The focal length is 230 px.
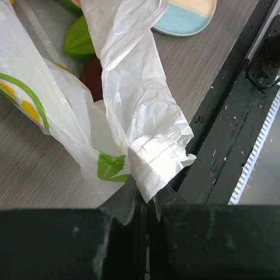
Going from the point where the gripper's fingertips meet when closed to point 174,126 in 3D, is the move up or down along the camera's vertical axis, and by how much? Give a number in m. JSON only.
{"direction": "up", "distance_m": 0.029}

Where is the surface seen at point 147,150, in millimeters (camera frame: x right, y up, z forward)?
(3, -5, 99)

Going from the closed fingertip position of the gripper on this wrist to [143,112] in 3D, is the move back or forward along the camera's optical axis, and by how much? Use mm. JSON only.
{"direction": "forward", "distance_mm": 28}

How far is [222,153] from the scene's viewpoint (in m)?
0.424

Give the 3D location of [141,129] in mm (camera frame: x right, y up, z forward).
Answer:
(1, 7, 169)

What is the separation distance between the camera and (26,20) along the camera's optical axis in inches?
12.52

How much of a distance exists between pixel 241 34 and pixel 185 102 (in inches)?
9.34

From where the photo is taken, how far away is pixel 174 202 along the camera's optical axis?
0.277ft

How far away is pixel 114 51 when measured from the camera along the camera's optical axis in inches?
8.05

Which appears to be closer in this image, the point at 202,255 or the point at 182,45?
the point at 202,255

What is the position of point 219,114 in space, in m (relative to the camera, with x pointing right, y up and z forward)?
(0.153, 0.050, 0.431)

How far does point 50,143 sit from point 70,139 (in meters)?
0.147

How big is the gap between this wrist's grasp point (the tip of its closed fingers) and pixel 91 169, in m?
0.056

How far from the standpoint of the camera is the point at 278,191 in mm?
472

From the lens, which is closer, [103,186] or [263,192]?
[103,186]

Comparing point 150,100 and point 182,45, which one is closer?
point 150,100

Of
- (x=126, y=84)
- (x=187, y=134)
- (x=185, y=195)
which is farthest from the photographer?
(x=185, y=195)

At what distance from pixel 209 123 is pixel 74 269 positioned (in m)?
0.432

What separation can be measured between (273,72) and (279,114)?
9.4 cm

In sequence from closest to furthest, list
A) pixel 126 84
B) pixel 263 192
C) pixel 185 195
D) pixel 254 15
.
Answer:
pixel 126 84 → pixel 185 195 → pixel 263 192 → pixel 254 15

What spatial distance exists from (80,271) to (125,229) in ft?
0.052

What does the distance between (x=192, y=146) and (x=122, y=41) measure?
0.258 metres

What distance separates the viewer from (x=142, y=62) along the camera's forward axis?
0.212 metres

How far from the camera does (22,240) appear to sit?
0.032m

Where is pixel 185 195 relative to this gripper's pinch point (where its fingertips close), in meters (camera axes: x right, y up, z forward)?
(0.074, -0.076, 0.238)

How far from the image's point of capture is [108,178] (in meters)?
0.182

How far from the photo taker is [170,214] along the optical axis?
35mm
